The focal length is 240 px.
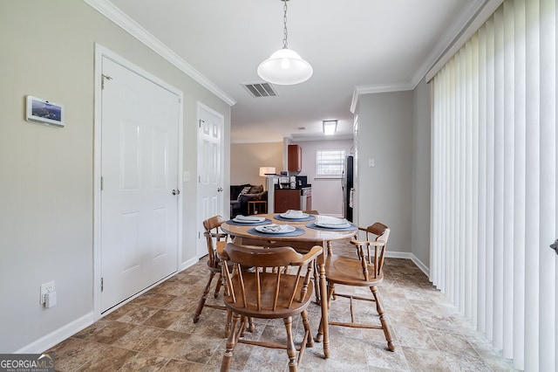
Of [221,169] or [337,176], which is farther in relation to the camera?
[337,176]

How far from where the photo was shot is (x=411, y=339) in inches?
63.6

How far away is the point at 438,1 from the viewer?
1.79m

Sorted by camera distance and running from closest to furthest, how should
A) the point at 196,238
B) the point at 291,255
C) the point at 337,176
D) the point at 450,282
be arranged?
the point at 291,255, the point at 450,282, the point at 196,238, the point at 337,176

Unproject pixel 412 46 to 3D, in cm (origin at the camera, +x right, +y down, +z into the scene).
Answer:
(135, -141, 241)

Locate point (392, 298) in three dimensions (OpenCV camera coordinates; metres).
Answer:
(1.05, 1.04, 2.21)

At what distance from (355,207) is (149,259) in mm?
2998

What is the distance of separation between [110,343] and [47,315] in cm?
42

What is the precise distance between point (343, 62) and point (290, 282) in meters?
2.47

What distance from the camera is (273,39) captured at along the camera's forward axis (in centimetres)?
230

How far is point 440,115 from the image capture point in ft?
7.88

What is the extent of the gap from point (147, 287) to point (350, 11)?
120 inches

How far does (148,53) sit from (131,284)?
2177mm

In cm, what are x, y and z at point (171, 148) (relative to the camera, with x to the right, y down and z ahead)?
(-118, -42, 262)

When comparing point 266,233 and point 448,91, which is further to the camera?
point 448,91

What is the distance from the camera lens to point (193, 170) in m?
3.03

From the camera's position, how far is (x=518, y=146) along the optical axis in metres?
1.33

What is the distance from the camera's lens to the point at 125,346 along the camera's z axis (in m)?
1.53

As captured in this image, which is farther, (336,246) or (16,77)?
(336,246)

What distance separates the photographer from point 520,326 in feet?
4.27

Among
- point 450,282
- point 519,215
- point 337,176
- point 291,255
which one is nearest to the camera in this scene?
point 291,255

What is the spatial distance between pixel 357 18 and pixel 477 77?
3.39ft

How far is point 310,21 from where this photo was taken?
2023mm
